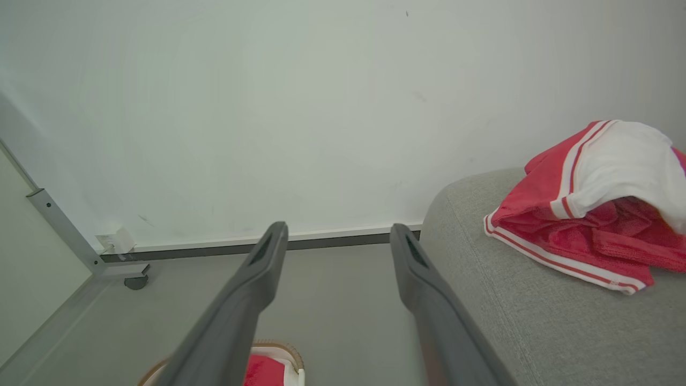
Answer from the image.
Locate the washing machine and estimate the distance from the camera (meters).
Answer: no washing machine visible
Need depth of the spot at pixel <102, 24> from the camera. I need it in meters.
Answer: 0.552
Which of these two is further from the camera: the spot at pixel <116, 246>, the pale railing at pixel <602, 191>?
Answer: not in frame
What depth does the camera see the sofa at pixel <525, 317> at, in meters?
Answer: 0.239
